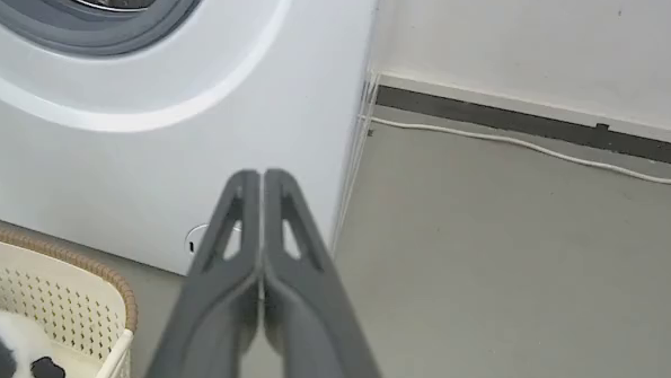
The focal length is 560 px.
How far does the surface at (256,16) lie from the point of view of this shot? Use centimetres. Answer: The distance from the camera to the surface at (256,16) is 45.2 cm.
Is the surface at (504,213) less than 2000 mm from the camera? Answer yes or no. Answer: Yes
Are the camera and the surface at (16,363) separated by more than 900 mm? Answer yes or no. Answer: No
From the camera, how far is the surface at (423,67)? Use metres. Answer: From the lens, the surface at (423,67) is about 1.010 m away.
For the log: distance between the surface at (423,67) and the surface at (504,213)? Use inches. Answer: The 3D distance between the surface at (423,67) and the surface at (504,213) comes to 11.6 in.
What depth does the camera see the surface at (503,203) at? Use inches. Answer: The surface at (503,203) lies at roughly 36.1 in from the camera.
